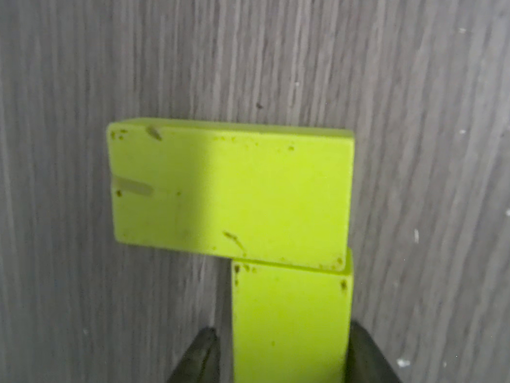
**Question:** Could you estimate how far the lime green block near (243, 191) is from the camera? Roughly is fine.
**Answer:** 8 cm

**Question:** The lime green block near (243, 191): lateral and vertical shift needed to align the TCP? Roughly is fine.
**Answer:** Left 1 cm / up 5 cm

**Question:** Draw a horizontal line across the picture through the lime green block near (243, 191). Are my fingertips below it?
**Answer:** Yes

